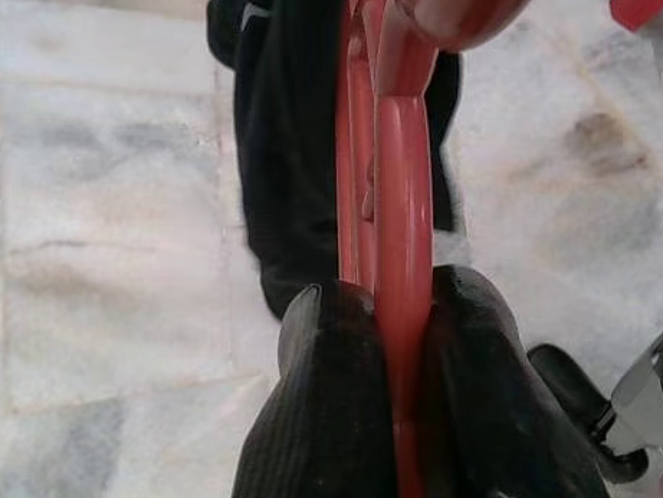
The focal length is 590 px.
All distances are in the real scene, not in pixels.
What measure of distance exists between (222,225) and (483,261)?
344mm

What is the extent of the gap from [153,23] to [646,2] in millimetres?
703

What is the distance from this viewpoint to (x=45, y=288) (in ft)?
2.349

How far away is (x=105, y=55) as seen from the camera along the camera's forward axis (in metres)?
0.800

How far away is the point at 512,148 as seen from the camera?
31.78 inches

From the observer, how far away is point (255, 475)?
59 millimetres

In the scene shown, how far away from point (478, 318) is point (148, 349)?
681 millimetres

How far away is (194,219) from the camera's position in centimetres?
74.4

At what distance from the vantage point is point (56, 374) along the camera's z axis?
69.2cm

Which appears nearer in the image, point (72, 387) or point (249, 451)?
point (249, 451)

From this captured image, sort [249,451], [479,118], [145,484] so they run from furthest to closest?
[479,118] → [145,484] → [249,451]

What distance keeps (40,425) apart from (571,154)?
2.531 ft

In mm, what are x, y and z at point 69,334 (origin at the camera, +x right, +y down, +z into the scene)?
(-315, 104, 704)

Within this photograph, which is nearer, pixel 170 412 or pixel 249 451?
pixel 249 451

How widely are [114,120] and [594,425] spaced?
0.701 meters

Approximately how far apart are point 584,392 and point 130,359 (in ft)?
1.775

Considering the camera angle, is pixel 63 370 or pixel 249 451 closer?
pixel 249 451

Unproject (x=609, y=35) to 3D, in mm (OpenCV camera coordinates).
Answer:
(419, -323, 869)

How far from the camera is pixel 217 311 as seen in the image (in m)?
0.719

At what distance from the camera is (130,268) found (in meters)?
0.726

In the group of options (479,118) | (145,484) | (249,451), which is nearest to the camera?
(249,451)

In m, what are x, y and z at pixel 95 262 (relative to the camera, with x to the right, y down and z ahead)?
(-0.292, 0.017, 0.726)

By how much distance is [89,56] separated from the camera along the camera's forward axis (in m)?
0.798
